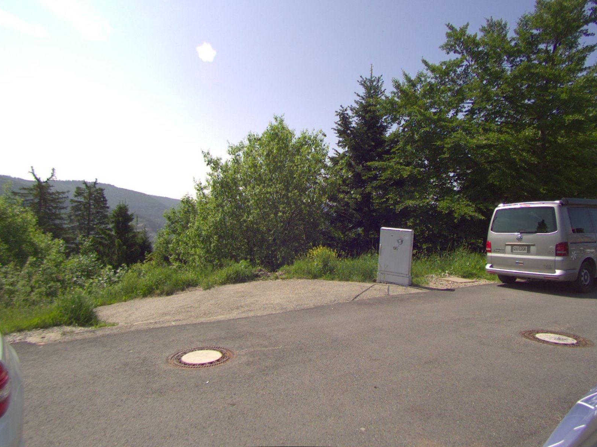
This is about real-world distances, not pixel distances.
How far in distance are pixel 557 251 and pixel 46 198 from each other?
60507 mm

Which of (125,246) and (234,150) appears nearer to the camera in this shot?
(234,150)

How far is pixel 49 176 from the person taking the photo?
52.2 metres

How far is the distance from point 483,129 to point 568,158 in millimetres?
2846

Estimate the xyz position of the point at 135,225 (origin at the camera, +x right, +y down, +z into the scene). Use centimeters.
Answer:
(-1558, 16, 3514)

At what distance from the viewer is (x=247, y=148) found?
49.6 feet

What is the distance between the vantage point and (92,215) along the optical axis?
55352 mm

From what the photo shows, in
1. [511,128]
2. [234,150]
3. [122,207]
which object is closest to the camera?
[511,128]

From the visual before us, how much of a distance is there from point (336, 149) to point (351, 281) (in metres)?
9.36

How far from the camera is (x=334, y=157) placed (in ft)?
56.7

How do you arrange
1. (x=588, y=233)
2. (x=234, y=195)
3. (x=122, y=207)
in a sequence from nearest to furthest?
(x=588, y=233) → (x=234, y=195) → (x=122, y=207)

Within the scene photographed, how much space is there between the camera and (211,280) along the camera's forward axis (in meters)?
9.26

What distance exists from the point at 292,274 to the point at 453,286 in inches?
157

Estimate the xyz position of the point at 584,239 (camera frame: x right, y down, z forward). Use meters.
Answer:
(6.04, 0.32, 7.94)

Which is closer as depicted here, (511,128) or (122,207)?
(511,128)

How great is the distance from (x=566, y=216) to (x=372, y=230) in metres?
11.7

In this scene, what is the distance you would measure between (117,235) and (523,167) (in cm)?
3063

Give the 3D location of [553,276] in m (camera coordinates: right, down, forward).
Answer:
(5.32, 1.06, 7.83)

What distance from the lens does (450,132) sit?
41.3 feet

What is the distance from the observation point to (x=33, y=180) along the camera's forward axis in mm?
50967

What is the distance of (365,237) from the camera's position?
54.9 feet

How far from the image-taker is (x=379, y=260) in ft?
30.7

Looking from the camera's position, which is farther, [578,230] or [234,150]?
[234,150]
